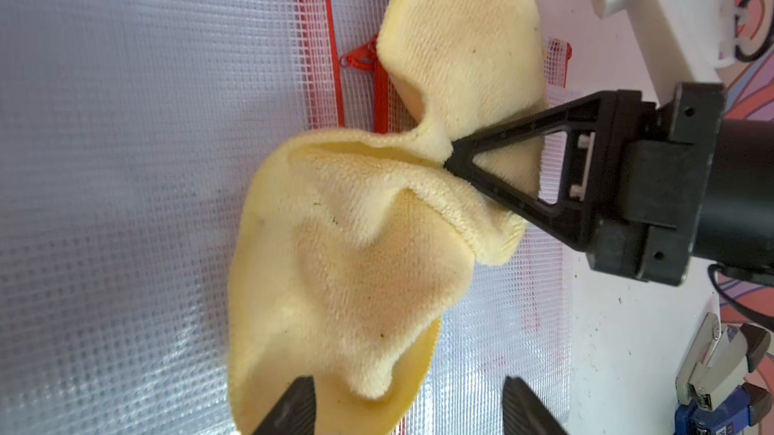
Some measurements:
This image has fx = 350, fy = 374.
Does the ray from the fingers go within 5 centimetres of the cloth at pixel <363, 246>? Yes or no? yes
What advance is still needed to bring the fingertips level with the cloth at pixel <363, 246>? About 60 millimetres, forward only.
